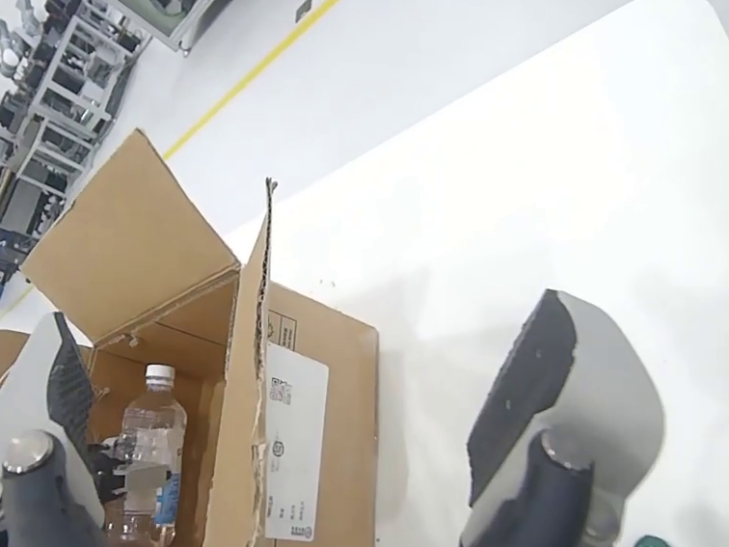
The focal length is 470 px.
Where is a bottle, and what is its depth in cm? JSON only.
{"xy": [141, 522], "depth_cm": 47.7}
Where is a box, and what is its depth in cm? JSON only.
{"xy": [295, 356], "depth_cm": 34.9}
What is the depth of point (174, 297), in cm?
40.4
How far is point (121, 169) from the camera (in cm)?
33.8
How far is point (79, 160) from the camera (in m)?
5.123
